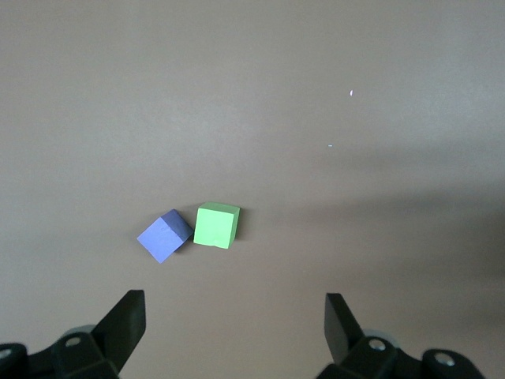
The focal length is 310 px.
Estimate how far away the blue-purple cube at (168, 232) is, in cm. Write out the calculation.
True span ≈ 7.9 cm
Edge pixels: (148, 251), (183, 219)
Apparent span = √((183 - 148)² + (251 - 219)²) = 47 px
Distance = focal length · true span / apparent span = 310 · 7.9 / 47 = 52.1 cm
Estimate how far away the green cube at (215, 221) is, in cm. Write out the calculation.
True span ≈ 7.2 cm
Edge pixels: (212, 245), (219, 203)
Apparent span = √((219 - 212)² + (245 - 203)²) = 43 px
Distance = focal length · true span / apparent span = 310 · 7.2 / 43 = 51.9 cm
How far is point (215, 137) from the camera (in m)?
0.537
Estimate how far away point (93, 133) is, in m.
0.556
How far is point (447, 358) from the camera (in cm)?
9.5
